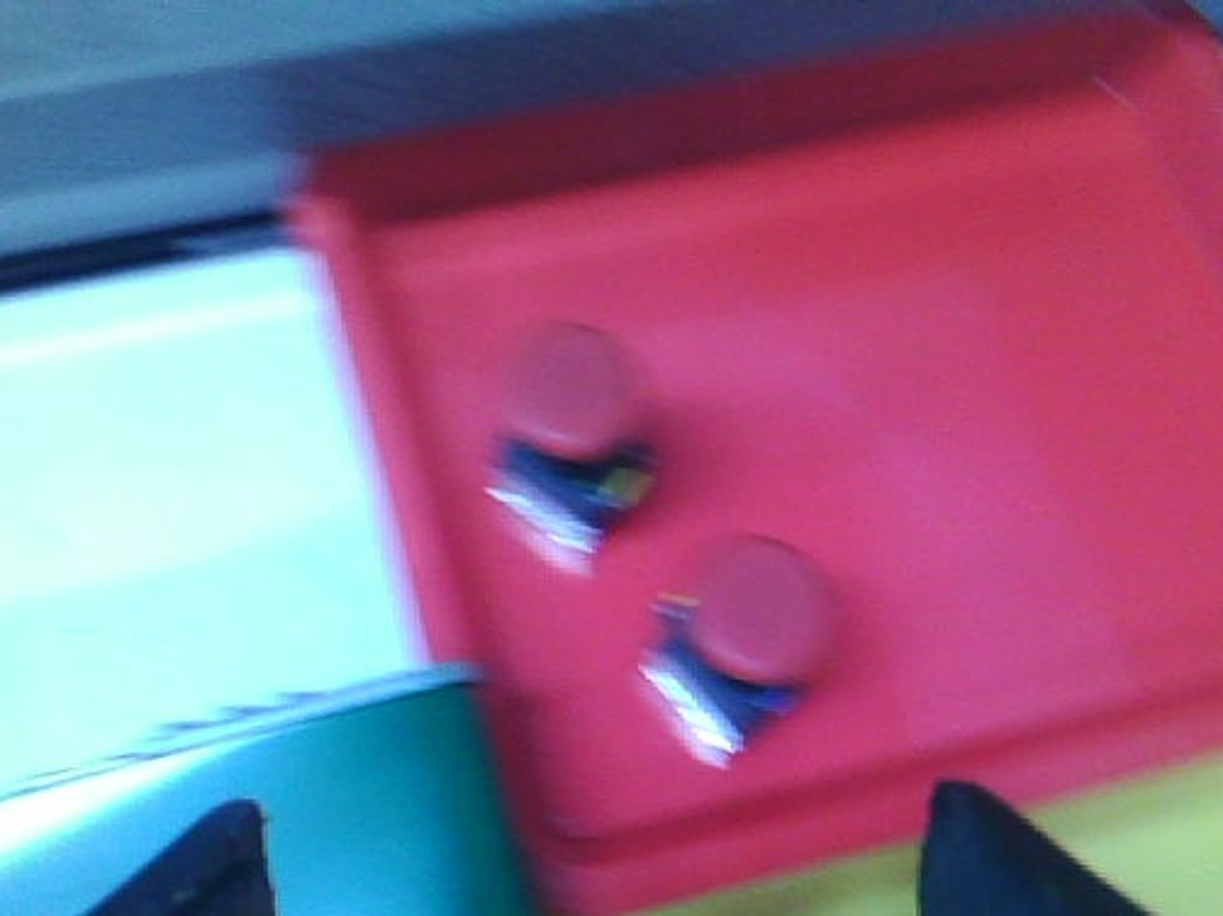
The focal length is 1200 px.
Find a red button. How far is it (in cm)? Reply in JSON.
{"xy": [763, 620], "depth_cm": 29.6}
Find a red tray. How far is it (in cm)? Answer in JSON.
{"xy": [997, 322], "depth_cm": 41.8}
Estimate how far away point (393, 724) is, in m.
0.289
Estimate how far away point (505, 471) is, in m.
0.362
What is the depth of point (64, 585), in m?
0.367
